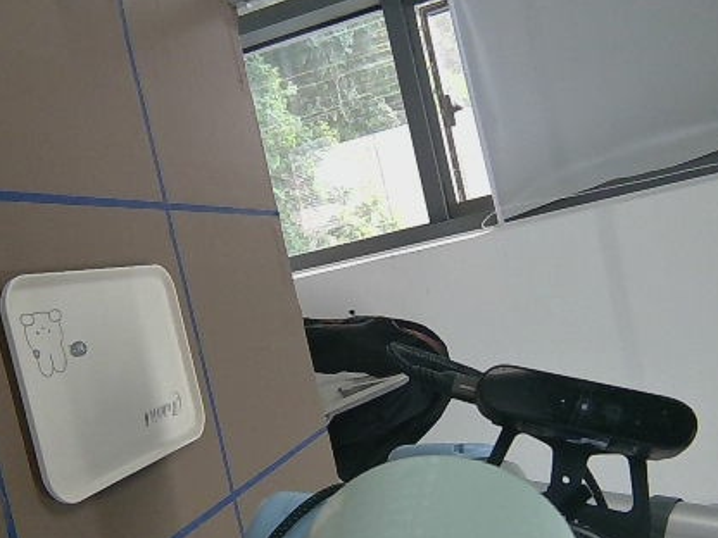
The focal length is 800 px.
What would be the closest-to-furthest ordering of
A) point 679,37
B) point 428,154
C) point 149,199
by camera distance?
point 149,199
point 679,37
point 428,154

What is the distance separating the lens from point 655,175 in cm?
240.9

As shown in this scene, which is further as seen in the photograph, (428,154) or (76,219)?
(428,154)

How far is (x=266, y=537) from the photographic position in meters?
0.43

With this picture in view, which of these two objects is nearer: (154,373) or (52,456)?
(52,456)

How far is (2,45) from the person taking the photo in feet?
2.70

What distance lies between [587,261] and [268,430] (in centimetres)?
153.1

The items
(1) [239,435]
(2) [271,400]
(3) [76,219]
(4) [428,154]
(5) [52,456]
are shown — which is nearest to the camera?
(5) [52,456]

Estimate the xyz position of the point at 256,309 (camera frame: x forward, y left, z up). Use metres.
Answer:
(1.258, 0.161, -0.064)

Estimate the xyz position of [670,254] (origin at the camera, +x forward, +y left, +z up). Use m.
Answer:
(2.391, -0.925, 0.042)

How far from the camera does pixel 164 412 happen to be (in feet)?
3.09

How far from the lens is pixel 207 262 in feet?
3.74

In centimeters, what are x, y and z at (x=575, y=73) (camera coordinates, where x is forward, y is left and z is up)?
(243.6, -64.4, 58.1)

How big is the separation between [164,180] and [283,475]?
48.3 centimetres

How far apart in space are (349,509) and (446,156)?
263.0cm

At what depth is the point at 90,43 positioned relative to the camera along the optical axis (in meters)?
0.98

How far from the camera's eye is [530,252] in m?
2.51

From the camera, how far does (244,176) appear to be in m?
1.33

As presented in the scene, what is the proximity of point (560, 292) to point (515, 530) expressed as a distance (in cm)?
238.1

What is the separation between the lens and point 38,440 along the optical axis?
729 mm

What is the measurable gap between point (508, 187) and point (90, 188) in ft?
5.87

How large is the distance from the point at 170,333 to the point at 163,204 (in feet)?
0.58

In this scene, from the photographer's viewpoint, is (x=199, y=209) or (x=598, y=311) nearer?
(x=199, y=209)
